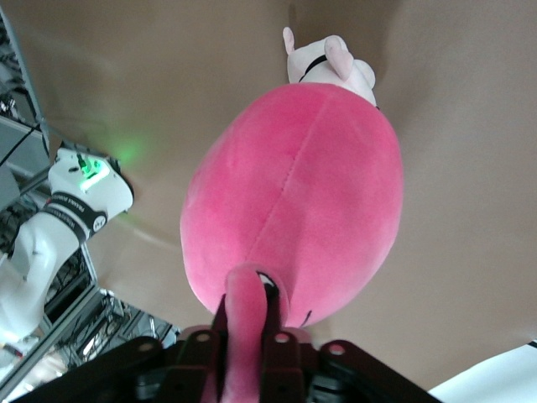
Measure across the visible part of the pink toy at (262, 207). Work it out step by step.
Physical span ≈ 12.1 cm
Edges: (198, 167), (372, 276)
Span in the image = √((372 − 198)² + (276 − 167)²) = 205 px
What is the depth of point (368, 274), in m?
0.185
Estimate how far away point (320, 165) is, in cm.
17.6
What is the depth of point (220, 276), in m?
0.160
